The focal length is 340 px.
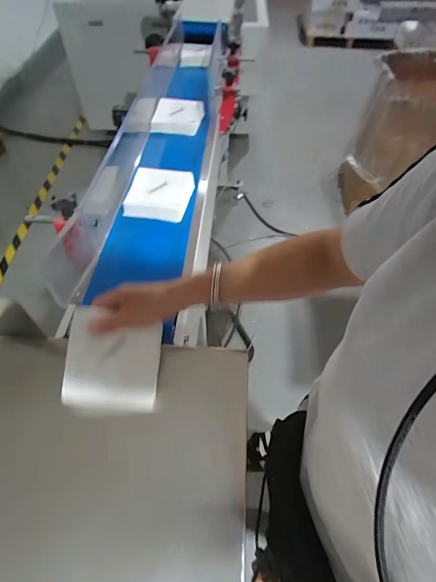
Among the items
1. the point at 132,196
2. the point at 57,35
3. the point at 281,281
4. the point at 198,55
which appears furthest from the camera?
the point at 57,35

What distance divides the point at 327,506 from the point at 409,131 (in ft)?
5.237

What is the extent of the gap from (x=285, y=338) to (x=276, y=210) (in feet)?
2.949

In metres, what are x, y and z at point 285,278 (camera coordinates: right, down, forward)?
(0.090, -0.016, 0.455)

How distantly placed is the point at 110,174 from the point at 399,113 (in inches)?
51.62

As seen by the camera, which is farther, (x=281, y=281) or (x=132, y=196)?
(x=132, y=196)

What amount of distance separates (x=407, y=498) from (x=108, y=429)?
533 millimetres

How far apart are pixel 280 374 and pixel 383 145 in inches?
46.03

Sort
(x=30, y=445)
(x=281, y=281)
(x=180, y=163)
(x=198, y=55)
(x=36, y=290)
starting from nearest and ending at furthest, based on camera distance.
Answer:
1. (x=281, y=281)
2. (x=30, y=445)
3. (x=180, y=163)
4. (x=198, y=55)
5. (x=36, y=290)

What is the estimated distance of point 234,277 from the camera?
0.459 metres

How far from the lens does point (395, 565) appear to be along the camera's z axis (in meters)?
0.196

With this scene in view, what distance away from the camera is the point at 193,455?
0.619m

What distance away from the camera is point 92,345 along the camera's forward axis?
459 millimetres

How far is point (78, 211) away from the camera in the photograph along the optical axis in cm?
55.7

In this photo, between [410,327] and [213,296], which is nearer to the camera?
[410,327]

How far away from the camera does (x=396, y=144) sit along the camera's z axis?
153.3 cm

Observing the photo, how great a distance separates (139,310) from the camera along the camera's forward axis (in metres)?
0.462

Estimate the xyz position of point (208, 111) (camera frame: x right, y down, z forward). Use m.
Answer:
(-0.028, -0.531, 1.004)

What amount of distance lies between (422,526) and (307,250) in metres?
0.306

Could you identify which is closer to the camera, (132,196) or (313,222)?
(132,196)

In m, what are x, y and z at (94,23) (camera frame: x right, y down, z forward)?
(-0.672, -1.448, 1.839)

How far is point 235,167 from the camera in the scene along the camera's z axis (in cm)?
209.7

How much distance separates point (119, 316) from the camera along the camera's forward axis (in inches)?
18.24
